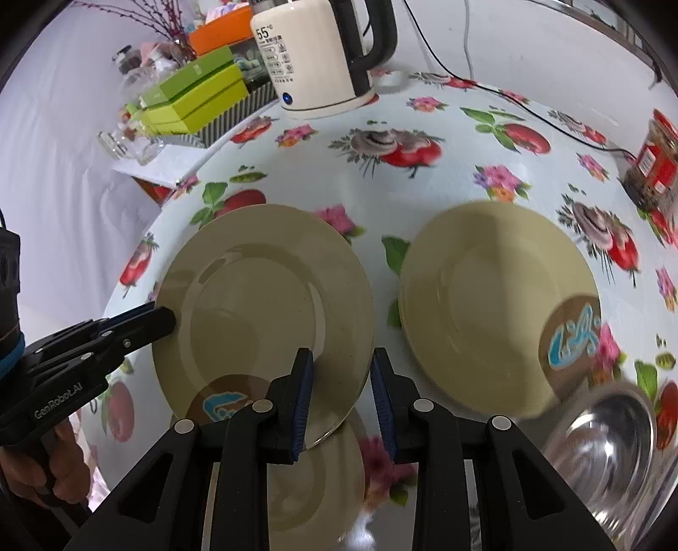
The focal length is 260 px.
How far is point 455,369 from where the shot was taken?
0.424ft

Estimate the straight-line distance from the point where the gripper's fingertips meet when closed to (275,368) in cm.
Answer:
3.7

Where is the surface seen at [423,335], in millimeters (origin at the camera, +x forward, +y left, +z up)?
(141, -49, -27)

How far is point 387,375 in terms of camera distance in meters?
0.098

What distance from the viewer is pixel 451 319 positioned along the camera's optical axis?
0.151 meters

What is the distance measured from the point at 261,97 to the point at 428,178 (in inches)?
14.47

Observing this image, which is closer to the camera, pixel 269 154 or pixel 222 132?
pixel 269 154

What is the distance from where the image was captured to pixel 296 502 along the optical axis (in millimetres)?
121

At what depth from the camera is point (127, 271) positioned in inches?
10.18

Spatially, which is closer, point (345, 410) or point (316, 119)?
point (345, 410)

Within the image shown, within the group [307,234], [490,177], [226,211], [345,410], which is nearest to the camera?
[345,410]

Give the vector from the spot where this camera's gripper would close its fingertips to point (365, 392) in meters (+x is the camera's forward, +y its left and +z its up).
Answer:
(0.019, -0.016, -0.026)

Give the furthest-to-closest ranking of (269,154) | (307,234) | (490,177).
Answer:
1. (269,154)
2. (490,177)
3. (307,234)

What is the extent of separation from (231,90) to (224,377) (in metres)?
0.477

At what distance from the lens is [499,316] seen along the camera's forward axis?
0.468 feet

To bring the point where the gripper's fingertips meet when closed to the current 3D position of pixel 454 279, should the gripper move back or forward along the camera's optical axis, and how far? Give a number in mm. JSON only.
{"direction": "forward", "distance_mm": 29}

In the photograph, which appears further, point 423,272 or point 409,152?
point 409,152

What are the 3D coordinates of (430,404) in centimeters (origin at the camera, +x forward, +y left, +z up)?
(7.8, -3.1, -3.9)

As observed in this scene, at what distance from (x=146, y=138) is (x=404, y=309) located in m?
0.703

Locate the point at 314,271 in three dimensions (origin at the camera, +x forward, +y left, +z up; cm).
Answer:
(14.1, 1.3, 0.9)

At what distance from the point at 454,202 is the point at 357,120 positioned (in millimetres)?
180

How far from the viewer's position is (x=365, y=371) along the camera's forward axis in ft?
0.379

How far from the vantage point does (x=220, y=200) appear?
0.859 ft

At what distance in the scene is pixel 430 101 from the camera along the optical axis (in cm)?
27.7

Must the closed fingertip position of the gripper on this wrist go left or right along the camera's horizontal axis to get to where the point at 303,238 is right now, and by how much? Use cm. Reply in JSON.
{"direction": "left", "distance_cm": 2.1}

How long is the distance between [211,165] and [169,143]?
11.44 inches

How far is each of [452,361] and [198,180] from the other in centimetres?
35.6
